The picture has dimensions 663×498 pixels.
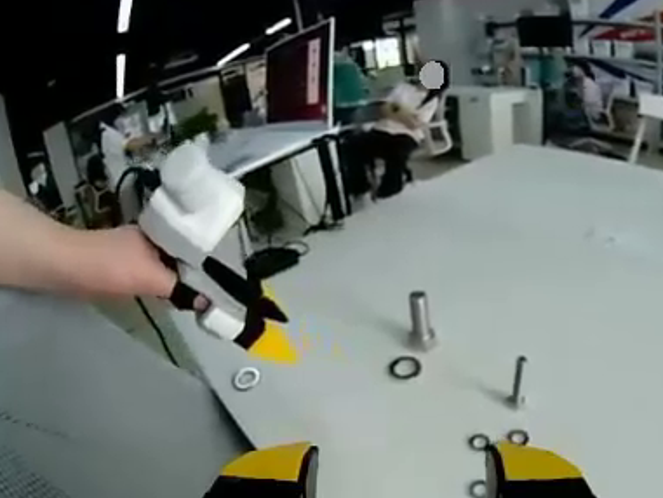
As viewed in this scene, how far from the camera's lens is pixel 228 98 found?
193.33 inches

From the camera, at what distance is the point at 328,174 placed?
0.945 metres

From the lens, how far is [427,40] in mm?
4988

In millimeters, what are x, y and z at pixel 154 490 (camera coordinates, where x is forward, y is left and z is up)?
(266, 180, -219)

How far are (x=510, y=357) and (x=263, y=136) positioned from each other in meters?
0.791

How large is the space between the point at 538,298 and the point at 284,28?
5483 millimetres

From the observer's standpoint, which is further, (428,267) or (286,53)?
(286,53)

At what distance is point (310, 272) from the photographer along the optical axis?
1.927 feet

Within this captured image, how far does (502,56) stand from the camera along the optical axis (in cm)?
380.9

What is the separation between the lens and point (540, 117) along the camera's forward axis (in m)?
3.260

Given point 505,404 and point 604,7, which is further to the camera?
point 604,7

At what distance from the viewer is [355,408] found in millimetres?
328

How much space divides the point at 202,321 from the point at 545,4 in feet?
19.110

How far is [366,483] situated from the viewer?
0.252 meters

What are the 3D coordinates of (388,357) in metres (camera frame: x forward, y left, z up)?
(0.380, -0.060, -0.116)

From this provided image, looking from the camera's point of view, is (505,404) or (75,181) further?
(75,181)

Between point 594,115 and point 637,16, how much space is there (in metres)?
1.858
